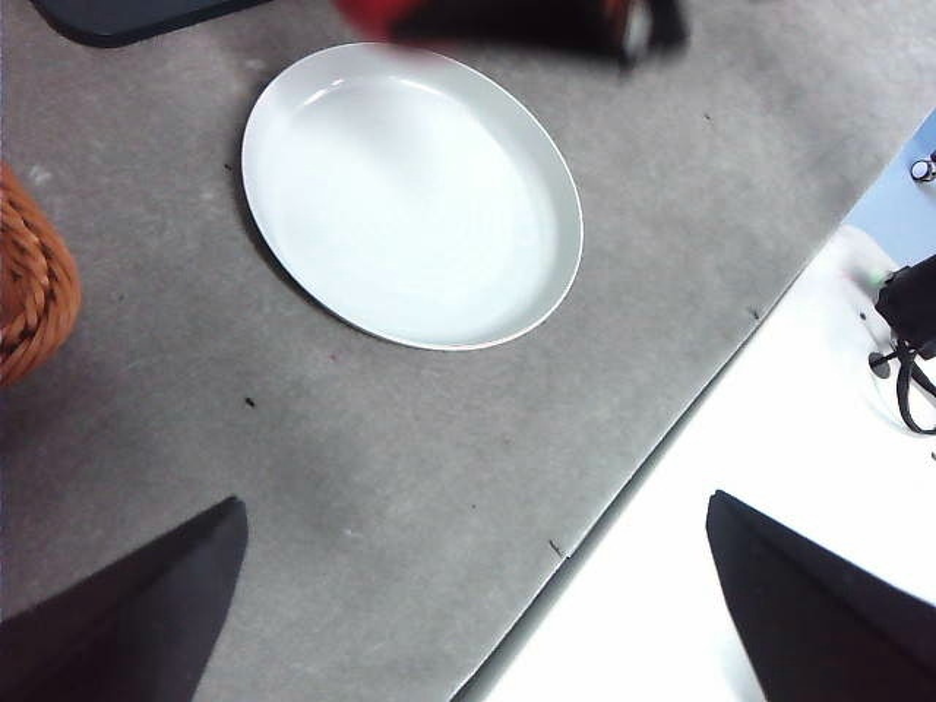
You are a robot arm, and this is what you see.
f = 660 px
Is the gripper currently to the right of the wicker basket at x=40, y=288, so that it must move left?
yes
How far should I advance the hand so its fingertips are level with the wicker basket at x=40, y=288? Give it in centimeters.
10.7
